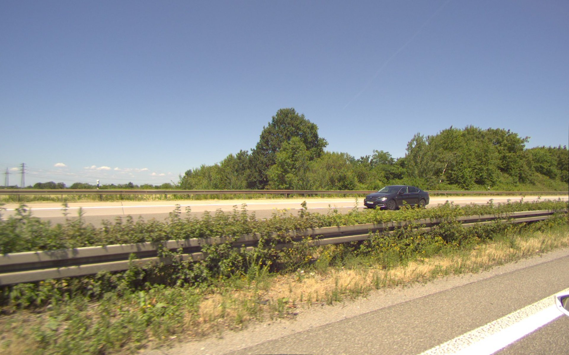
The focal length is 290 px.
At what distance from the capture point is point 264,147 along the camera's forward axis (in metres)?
60.6

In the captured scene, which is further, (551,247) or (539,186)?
(539,186)

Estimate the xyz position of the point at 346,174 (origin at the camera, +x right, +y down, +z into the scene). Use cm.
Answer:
(874, -71, 4232)

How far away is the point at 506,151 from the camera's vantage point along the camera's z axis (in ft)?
192

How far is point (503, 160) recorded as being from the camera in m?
58.3

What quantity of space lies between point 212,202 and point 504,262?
15.5 meters

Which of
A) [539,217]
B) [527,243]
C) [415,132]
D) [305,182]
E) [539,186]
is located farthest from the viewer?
[539,186]

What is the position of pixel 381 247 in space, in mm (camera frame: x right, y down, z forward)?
(1758, 1213, 5419)

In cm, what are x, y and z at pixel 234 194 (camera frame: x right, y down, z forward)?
(-460, 128, 2558)

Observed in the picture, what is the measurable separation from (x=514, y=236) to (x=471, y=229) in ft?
3.58

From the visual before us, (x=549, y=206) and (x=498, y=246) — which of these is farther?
(x=549, y=206)

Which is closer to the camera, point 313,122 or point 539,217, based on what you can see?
point 539,217

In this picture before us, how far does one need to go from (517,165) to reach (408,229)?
67.5 m

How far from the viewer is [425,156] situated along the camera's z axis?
42.4 m

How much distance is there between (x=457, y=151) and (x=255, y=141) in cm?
3792

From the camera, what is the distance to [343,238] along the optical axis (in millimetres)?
5148

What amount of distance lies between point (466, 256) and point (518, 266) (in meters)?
0.79

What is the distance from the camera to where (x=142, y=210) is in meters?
13.4

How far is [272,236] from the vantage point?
432 centimetres

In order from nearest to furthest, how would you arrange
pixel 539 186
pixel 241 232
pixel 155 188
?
pixel 241 232 < pixel 155 188 < pixel 539 186

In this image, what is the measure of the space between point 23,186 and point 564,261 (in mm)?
23288

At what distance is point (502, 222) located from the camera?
7969 mm

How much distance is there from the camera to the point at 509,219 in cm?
834
